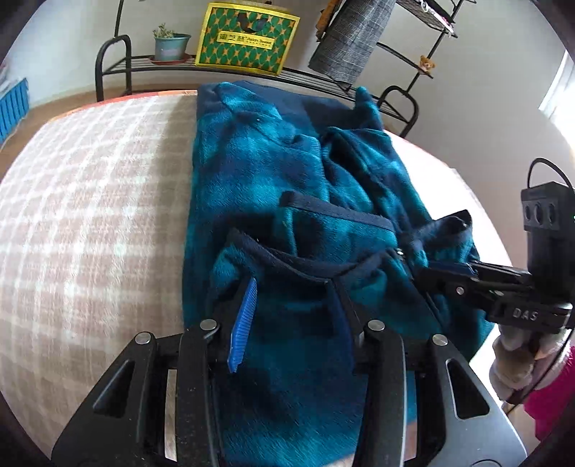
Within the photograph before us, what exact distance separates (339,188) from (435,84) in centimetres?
157.1

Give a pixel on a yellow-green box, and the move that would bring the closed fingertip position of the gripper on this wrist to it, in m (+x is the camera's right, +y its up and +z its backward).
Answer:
[248,39], offset (-0.140, 0.695, -0.432)

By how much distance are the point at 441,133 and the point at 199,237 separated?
1.537 metres

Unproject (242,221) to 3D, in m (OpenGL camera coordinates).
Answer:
(-0.032, 0.003, -0.154)

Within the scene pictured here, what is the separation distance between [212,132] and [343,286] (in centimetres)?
18.2

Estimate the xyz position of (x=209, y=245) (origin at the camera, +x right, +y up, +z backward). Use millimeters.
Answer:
(-53, -13, -141)

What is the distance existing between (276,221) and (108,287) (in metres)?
0.148

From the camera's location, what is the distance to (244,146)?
0.616 feet

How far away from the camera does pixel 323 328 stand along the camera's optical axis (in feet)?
0.424

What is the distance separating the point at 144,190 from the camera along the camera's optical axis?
0.614 feet

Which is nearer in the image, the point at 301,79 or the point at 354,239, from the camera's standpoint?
the point at 354,239

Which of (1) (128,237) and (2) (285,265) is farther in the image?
(1) (128,237)

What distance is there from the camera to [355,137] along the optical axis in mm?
234

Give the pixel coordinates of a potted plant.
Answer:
(169, 45)

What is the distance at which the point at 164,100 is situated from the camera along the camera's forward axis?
29.2 centimetres

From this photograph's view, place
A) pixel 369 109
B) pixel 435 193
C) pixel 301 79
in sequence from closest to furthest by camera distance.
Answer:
pixel 369 109 → pixel 435 193 → pixel 301 79

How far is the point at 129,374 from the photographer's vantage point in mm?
48

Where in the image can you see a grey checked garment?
[349, 39]

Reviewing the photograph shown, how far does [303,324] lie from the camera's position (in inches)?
5.11

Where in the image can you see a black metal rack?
[114, 61]

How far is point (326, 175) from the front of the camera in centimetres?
21.7
